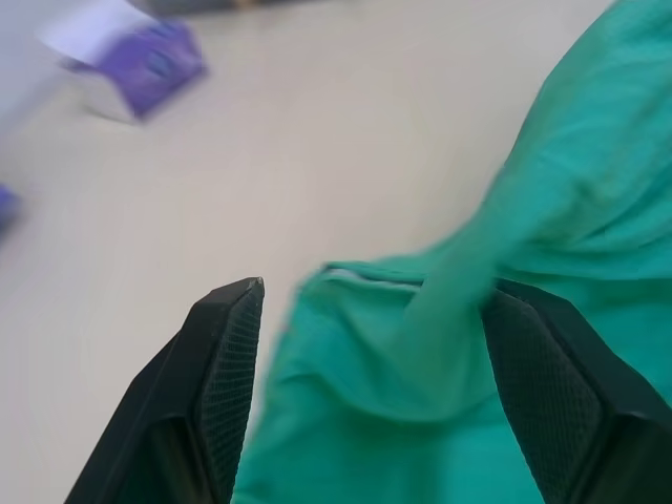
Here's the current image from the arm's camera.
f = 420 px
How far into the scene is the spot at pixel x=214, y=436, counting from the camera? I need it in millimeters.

Roughly 66 millimeters

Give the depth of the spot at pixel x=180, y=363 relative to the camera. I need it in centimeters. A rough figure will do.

Roughly 7 centimeters

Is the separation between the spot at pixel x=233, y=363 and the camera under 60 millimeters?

No

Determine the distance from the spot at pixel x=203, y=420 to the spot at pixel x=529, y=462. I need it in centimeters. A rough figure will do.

Roughly 6 centimeters

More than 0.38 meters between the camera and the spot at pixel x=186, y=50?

Yes

